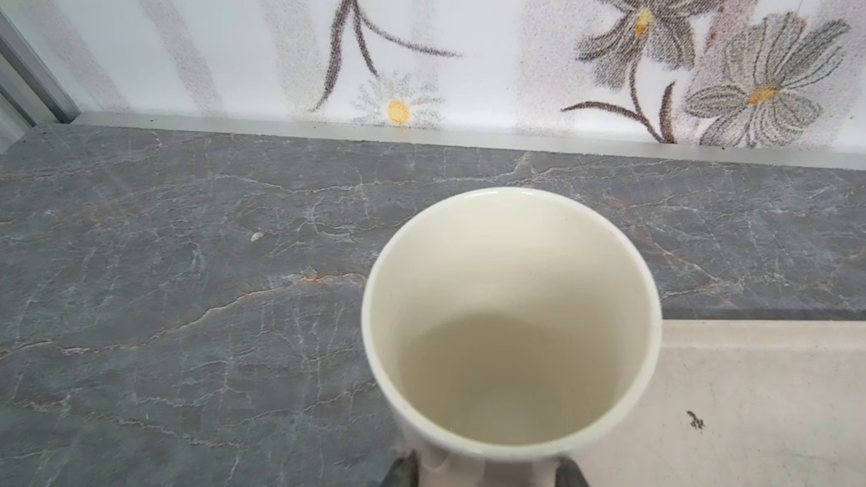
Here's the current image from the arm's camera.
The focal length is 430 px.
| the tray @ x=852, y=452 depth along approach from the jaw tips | 5.8 centimetres |
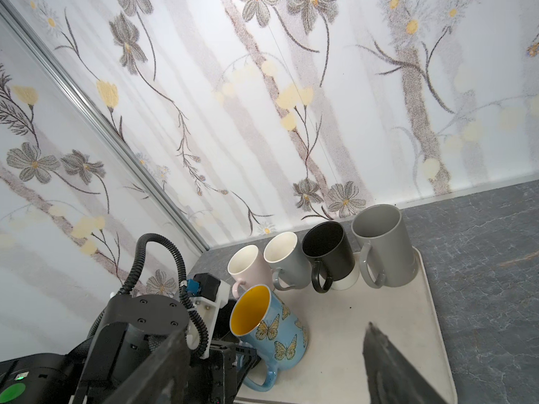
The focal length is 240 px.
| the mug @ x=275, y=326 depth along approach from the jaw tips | 19.4 centimetres |
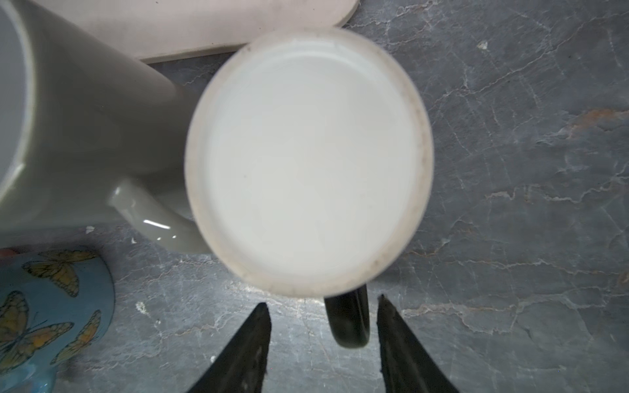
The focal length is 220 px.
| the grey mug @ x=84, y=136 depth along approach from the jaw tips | 0.7 centimetres |
